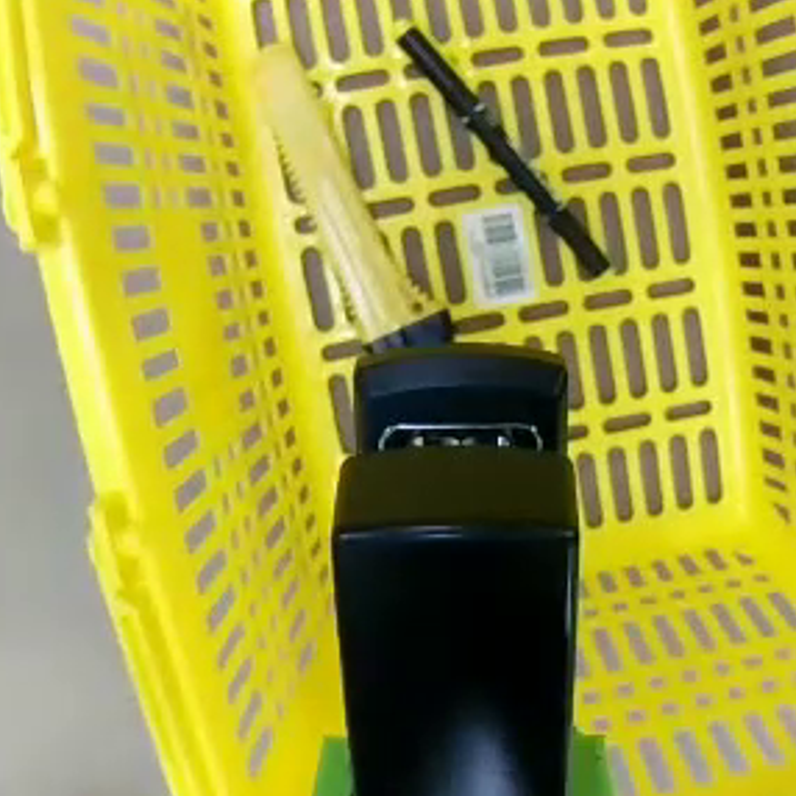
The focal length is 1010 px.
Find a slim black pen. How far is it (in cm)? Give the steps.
Position in the image: (502, 148)
Endpoints: (405, 31), (603, 272)
Size in the image = sqrt((603 - 405)^2 + (272 - 31)^2) = 312 px
Actual size ≈ 10.6 cm
Depth = focal length * actual size / size in the image = 1010 * 10.6 / 312 = 34.3 cm
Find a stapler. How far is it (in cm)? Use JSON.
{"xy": [452, 711], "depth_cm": 12.0}
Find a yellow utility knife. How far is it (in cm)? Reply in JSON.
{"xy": [329, 218], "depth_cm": 32.3}
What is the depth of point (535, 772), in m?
0.123
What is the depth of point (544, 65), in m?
0.327
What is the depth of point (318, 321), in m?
0.347
